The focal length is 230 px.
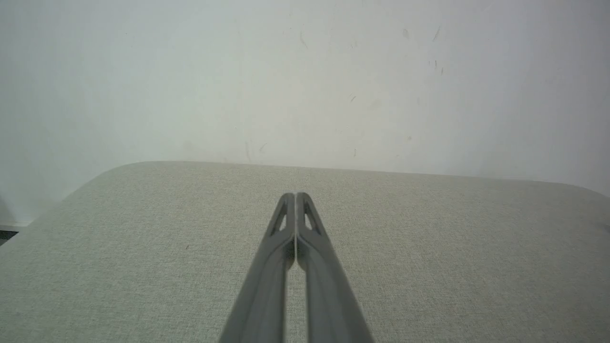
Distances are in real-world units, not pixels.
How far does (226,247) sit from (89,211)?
225mm

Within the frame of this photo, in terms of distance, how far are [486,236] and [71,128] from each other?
0.85 metres

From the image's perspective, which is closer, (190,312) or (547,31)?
(190,312)

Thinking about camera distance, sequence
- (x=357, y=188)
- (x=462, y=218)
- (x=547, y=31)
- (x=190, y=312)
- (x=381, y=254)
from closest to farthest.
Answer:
1. (x=190, y=312)
2. (x=381, y=254)
3. (x=462, y=218)
4. (x=357, y=188)
5. (x=547, y=31)

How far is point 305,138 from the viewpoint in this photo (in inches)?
22.31

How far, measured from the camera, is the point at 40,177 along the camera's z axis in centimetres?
63.0

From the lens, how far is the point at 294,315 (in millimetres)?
195

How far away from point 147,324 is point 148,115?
0.48 metres

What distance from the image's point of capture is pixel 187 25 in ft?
1.44

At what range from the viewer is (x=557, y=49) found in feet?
1.53

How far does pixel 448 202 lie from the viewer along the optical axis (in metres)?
0.35

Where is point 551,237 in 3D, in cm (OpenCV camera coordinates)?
(31.7, 9.3, 28.4)

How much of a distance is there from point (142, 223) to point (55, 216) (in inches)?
5.80

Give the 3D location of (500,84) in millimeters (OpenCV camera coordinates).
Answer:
(435, -179, 505)

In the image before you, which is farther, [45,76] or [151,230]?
[45,76]

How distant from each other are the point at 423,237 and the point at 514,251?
0.10 metres

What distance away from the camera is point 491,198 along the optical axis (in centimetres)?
36.2

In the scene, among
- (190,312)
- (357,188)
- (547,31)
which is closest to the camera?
(190,312)

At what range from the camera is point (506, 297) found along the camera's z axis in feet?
0.70

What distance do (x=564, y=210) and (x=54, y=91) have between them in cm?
100.3

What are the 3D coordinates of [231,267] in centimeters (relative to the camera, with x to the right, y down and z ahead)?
(-7.1, 10.2, 23.2)

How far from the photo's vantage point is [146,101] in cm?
51.9
